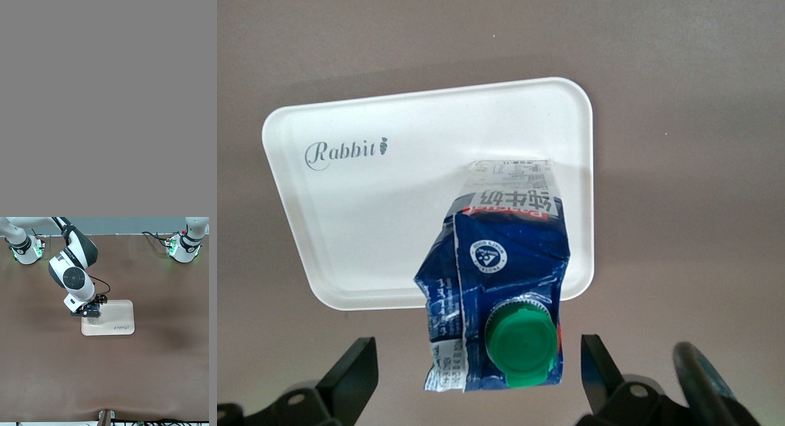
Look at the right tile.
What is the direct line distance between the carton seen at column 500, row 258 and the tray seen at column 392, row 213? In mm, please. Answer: ~226 mm
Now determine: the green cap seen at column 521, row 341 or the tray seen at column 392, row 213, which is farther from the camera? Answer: the tray
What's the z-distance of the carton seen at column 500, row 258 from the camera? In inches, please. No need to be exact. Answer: ~6 in
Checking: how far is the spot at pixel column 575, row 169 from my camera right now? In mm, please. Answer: ~318 mm
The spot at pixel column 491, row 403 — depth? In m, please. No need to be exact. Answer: ~0.43 m
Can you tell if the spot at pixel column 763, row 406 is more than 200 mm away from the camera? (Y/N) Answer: Y
